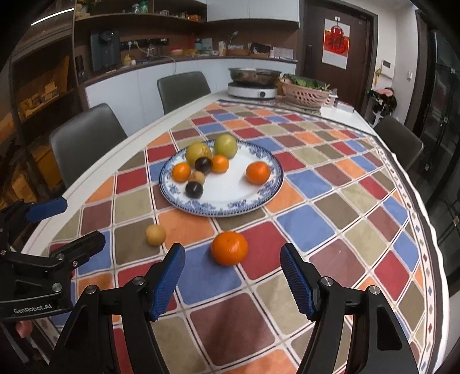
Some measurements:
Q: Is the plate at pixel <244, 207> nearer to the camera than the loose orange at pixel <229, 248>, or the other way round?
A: The loose orange.
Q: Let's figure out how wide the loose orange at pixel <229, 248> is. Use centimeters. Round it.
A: 4 centimeters.
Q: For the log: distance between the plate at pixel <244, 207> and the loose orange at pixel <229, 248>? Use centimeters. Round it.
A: 8 centimeters.
